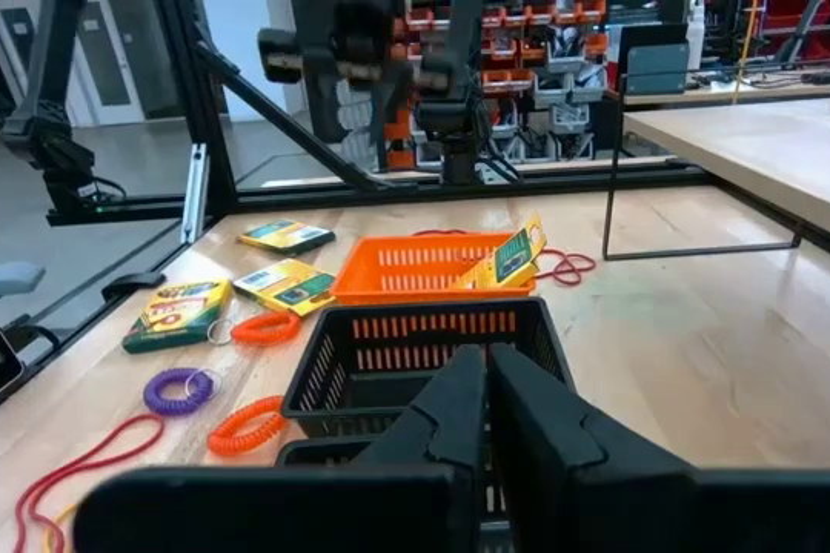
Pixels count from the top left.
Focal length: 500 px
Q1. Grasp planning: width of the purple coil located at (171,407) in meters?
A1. 0.052 m

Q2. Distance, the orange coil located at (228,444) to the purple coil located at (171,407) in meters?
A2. 0.071 m

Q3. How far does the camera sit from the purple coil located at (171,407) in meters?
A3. 0.349 m

